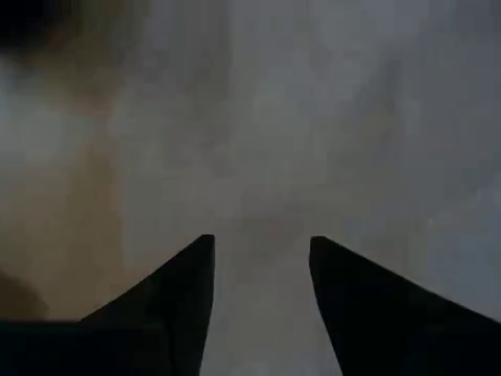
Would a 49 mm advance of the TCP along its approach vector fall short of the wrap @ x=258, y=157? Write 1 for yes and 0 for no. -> 1
